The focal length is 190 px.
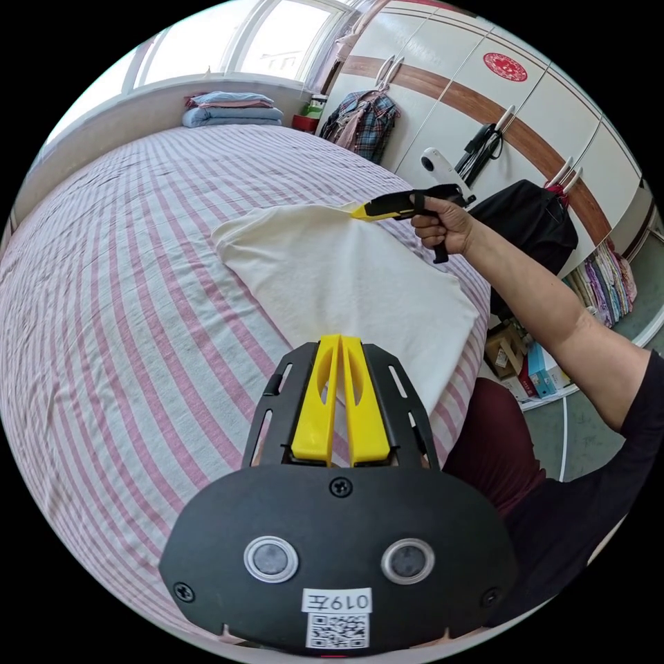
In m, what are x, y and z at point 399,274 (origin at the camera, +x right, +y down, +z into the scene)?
(0.127, -0.119, 0.356)

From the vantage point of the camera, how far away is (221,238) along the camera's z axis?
9.92 inches

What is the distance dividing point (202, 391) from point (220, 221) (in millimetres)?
328

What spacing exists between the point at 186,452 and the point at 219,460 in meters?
0.040

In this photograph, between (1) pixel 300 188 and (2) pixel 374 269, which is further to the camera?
(1) pixel 300 188

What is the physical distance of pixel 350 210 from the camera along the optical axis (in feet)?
1.332

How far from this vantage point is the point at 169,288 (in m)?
0.219

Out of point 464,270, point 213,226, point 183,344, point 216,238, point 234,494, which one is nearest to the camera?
point 234,494

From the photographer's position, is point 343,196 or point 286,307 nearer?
point 286,307

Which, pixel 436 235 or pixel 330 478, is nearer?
pixel 330 478

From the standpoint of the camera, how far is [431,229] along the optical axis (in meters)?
0.323

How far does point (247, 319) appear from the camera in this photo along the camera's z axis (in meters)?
0.246

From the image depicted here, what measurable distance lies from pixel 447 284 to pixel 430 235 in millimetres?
112

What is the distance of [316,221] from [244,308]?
0.733 feet

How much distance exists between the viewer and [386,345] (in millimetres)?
279

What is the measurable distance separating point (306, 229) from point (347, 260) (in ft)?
0.318

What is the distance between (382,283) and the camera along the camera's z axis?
332 millimetres

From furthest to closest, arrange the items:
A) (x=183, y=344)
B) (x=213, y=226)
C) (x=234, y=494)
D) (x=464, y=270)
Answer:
1. (x=464, y=270)
2. (x=213, y=226)
3. (x=183, y=344)
4. (x=234, y=494)

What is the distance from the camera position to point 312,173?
56.7 centimetres

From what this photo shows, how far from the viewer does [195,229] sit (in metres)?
0.284

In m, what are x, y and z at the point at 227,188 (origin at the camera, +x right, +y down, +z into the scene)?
(-0.284, -0.392, 0.384)

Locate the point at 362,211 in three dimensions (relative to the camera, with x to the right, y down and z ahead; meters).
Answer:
(0.063, -0.273, 0.375)

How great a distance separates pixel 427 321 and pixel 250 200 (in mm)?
481
